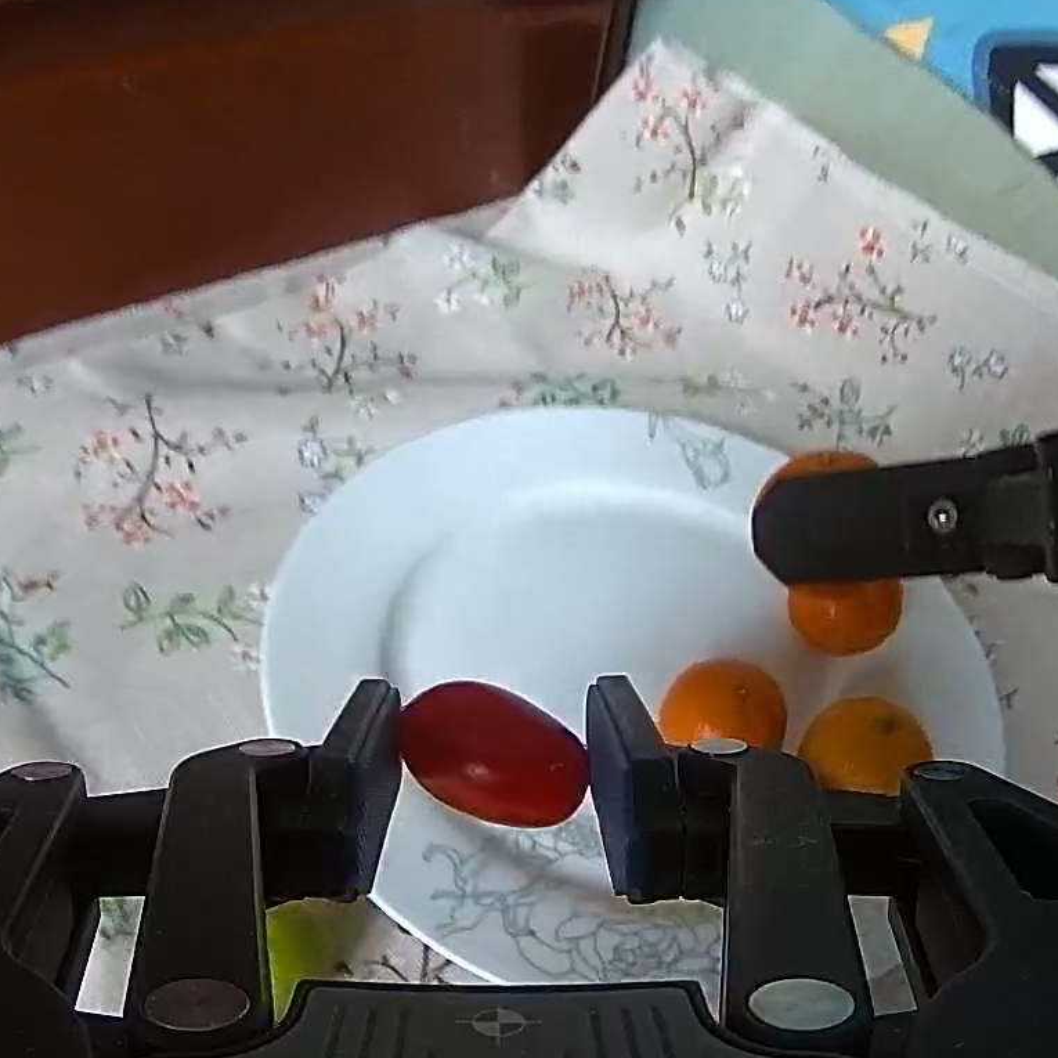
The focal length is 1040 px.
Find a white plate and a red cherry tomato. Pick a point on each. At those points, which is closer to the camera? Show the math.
White plate: pixel (526, 551), depth ≈ 30.7 cm
Red cherry tomato: pixel (480, 751), depth ≈ 14.4 cm
Comparison: 14.4 < 30.7
Closer to the camera: red cherry tomato
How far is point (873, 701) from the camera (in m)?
0.245
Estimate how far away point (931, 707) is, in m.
0.273
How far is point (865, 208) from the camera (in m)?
0.355
